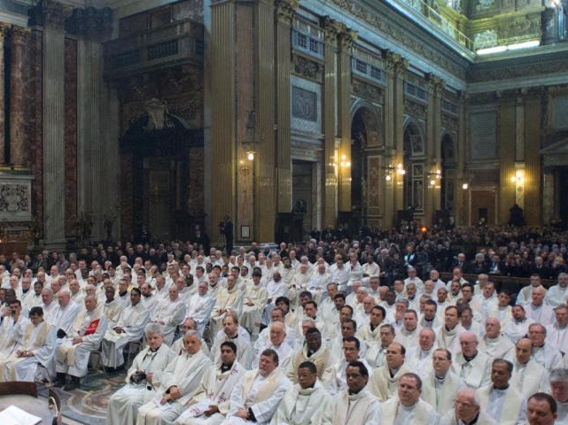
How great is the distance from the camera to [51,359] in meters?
7.55

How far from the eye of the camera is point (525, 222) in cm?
3252

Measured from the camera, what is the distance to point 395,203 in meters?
25.3

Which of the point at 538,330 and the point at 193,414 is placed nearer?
the point at 193,414

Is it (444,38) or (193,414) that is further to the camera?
(444,38)

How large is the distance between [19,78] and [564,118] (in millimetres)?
27177

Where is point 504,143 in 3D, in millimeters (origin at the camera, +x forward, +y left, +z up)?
(33913, -12139, 3745)

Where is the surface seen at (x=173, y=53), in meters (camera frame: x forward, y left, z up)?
(17.21, 3.21, 4.57)

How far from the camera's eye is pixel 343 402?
15.7 ft

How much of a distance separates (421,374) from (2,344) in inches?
221

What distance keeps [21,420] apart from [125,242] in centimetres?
1703

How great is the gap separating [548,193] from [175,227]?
22122 millimetres

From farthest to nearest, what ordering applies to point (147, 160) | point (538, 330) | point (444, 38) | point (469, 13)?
point (469, 13)
point (444, 38)
point (147, 160)
point (538, 330)

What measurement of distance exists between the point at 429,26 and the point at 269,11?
41.7 ft

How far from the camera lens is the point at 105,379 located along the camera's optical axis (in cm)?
804

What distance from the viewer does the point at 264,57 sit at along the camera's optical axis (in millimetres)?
17196

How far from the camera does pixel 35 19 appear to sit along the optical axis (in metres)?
17.9

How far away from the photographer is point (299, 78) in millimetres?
19294

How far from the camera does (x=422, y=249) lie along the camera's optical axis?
16.9m

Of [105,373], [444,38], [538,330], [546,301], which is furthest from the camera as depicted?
[444,38]

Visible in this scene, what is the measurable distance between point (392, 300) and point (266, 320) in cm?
285

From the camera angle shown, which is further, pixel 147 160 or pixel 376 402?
pixel 147 160

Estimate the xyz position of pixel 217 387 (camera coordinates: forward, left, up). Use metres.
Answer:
(5.55, 0.64, -1.67)
